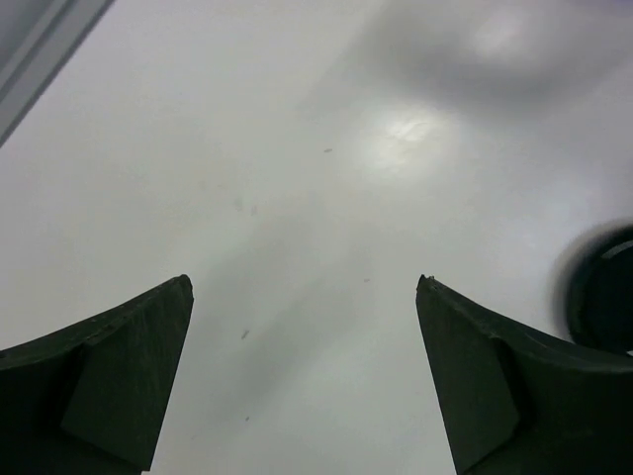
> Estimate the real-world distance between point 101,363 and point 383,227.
I get 12.1 inches.
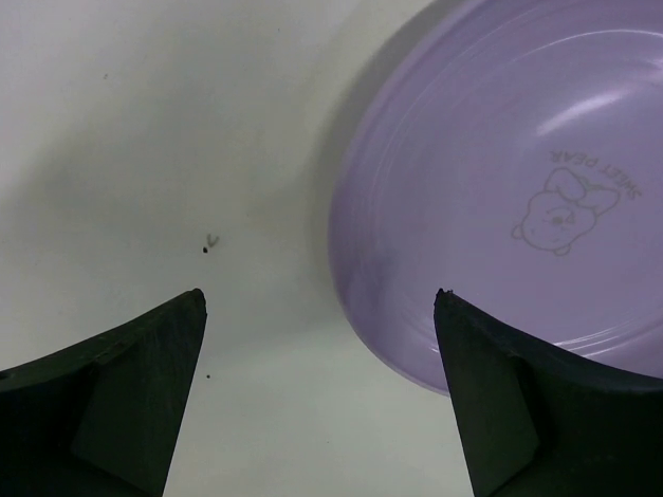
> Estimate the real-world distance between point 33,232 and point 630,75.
I get 10.0 inches.
